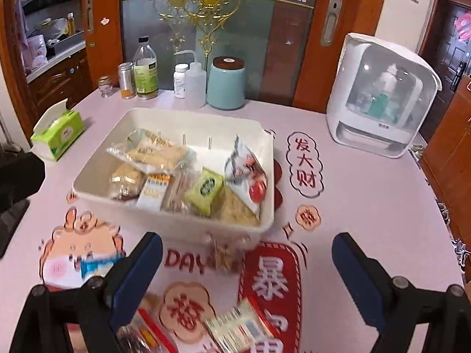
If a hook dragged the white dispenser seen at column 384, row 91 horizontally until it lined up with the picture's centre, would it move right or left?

Left.

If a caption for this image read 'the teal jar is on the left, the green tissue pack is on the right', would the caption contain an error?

Yes.

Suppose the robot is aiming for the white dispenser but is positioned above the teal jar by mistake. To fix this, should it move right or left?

Right.

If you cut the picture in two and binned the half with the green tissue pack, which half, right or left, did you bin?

Left.

